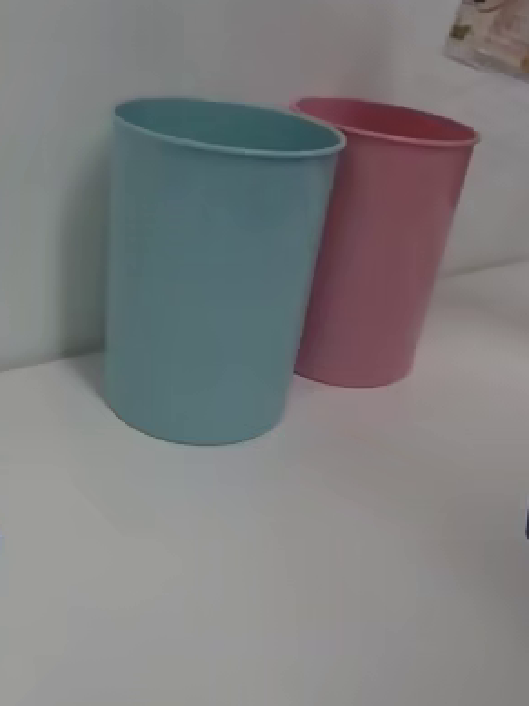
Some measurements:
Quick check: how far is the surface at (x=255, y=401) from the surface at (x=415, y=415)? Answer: Around 14.6 cm.
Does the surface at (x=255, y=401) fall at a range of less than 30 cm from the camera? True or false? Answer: False.
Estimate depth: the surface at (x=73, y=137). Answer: Around 51.2 cm.
